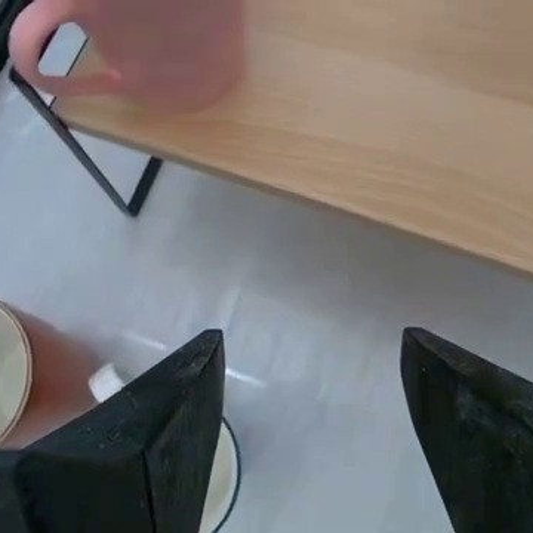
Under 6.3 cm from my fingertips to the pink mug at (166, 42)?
No.
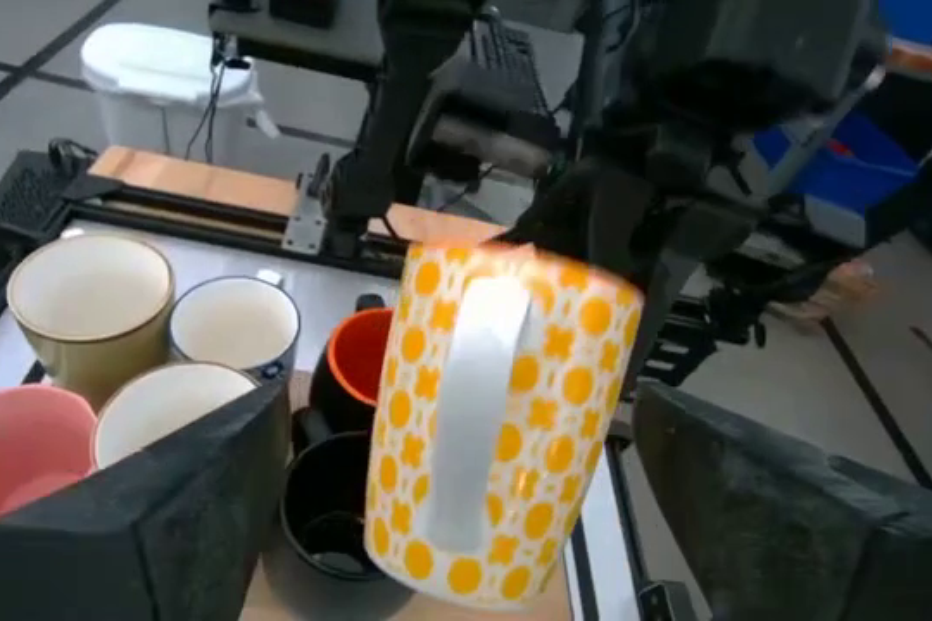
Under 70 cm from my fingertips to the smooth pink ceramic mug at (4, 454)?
Yes.
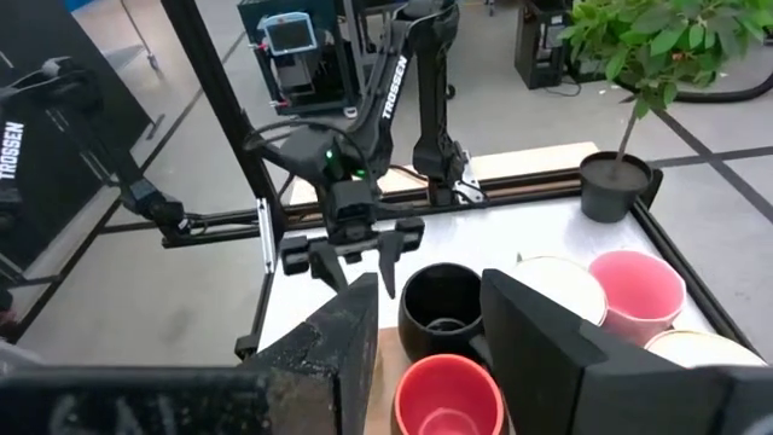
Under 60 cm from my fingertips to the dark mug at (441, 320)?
Yes.
